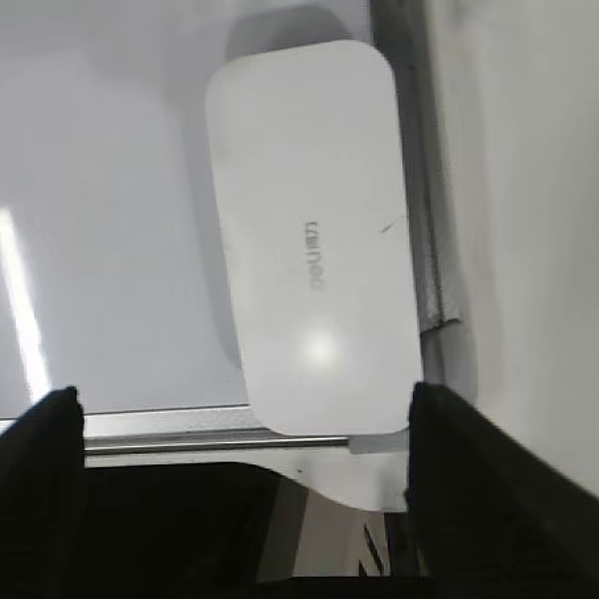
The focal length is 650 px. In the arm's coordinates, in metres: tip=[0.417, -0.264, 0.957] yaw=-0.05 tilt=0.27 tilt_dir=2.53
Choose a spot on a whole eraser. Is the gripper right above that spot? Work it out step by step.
Whole eraser: at (312, 238)
Where the gripper would land: (306, 287)
Error right in the image ≈ 0.001 m
Error up in the image ≈ 0.017 m
Image right, in the arm's axes = (cos(yaw), sin(yaw)) = (cos(-0.05), sin(-0.05)) = (0.999, -0.050)
Image up, in the arm's axes = (-sin(yaw), cos(yaw)) = (0.050, 0.999)
Move = error right · image right + error up · image up = 0.001 · (0.999, -0.050) + 0.017 · (0.050, 0.999) = (0.002, 0.017) m
Target = tip + move = (0.417, -0.264) + (0.002, 0.017) = (0.419, -0.247) m
Distance to move = √(0.002² + 0.017²) = 0.017 m
Lined up (within 0.02 m)? 0.017 < 0.02, so yes
